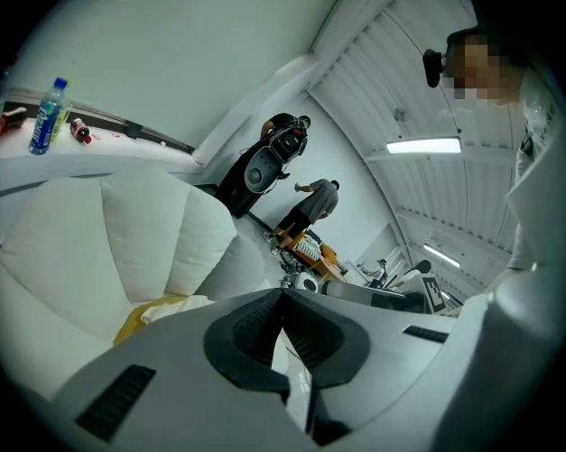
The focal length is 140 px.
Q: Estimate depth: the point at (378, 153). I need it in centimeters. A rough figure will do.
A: 254
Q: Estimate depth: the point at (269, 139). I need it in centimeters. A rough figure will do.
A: 130
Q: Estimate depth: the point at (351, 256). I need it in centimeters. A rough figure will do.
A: 406
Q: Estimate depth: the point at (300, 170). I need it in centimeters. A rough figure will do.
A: 291
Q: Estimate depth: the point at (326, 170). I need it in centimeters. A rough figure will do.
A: 301
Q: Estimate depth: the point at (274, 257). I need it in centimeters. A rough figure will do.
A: 224
